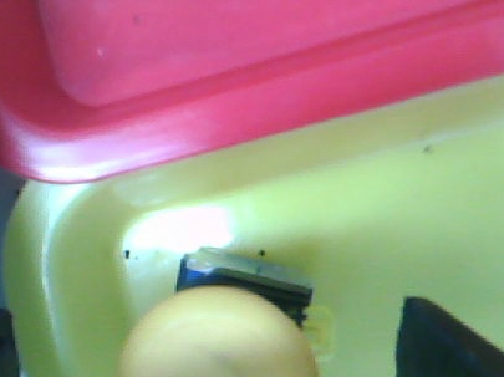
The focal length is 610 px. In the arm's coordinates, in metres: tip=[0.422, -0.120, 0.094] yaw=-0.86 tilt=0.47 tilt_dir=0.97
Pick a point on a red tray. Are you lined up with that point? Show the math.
Red tray: pixel (110, 36)
Where the gripper would land: (219, 352)
Offset right in the image ~ -0.039 m
Offset up in the image ~ 0.085 m
Image right, in the arm's axes = (cos(yaw), sin(yaw)) = (cos(-0.86), sin(-0.86)) = (0.652, -0.758)
Image up, in the arm's axes = (-sin(yaw), cos(yaw)) = (0.758, 0.652)
Move = offset right * image right + offset up * image up = -0.039 * (0.652, -0.758) + 0.085 * (0.758, 0.652) = (0.039, 0.085) m
Target = tip + move = (0.422, -0.120) + (0.039, 0.085) = (0.461, -0.035) m
Distance to move = sqrt(0.039**2 + 0.085**2) = 0.094 m
Lined up (within 0.02 m)? 0.094 >= 0.02, so no
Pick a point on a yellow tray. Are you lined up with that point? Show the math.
Yellow tray: pixel (458, 198)
Where the gripper would land: (219, 352)
Offset right in the image ~ 0.064 m
Offset up in the image ~ 0.032 m
Image right, in the arm's axes = (cos(yaw), sin(yaw)) = (cos(-0.86), sin(-0.86)) = (0.652, -0.758)
Image up, in the arm's axes = (-sin(yaw), cos(yaw)) = (0.758, 0.652)
Move = offset right * image right + offset up * image up = 0.064 * (0.652, -0.758) + 0.032 * (0.758, 0.652) = (0.066, -0.028) m
Target = tip + move = (0.422, -0.120) + (0.066, -0.028) = (0.488, -0.148) m
Distance to move = sqrt(0.066**2 + (-0.028)**2) = 0.072 m
Lined up (within 0.02 m)? 0.072 >= 0.02, so no
